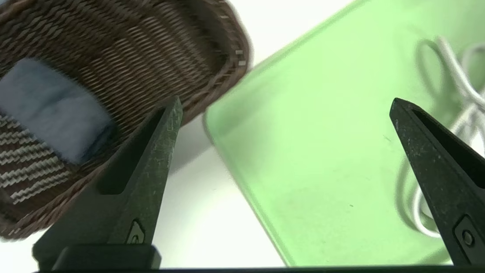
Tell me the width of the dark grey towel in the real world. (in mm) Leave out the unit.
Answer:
69
